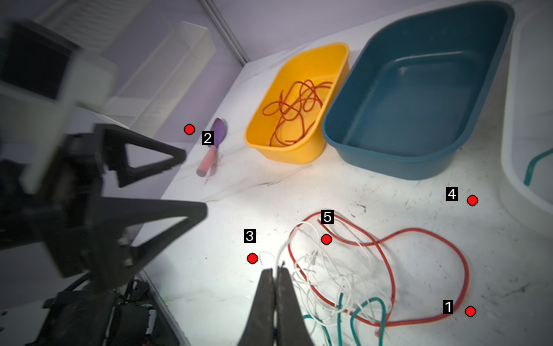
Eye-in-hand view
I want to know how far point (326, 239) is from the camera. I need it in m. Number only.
0.268
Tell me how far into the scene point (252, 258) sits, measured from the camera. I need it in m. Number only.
0.315
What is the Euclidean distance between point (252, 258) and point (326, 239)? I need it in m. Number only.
0.125
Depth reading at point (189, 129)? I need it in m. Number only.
0.680
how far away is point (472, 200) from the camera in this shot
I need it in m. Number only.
0.208
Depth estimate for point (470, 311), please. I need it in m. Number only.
0.172
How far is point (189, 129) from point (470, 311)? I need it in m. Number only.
0.734
